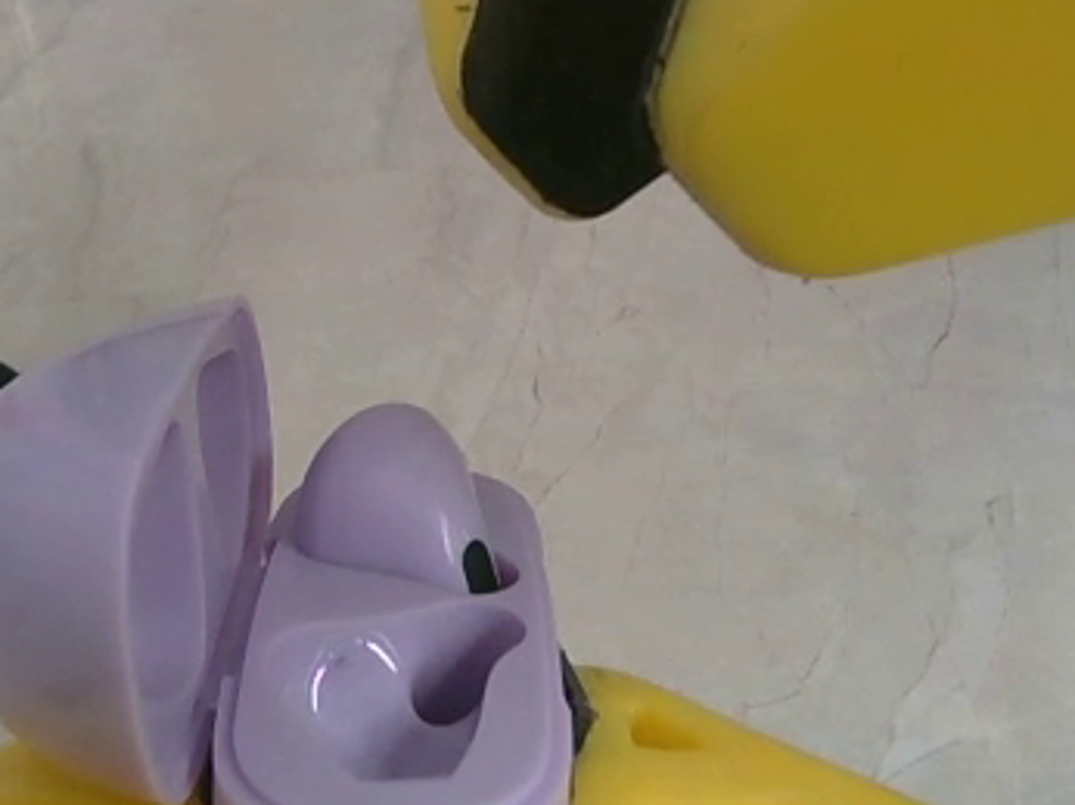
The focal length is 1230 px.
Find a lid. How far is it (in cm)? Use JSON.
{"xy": [104, 501], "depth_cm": 6.3}
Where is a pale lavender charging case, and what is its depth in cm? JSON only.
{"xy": [144, 626], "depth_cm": 6.4}
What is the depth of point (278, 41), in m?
0.569
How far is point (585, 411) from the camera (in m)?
0.407
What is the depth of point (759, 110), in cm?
6.2
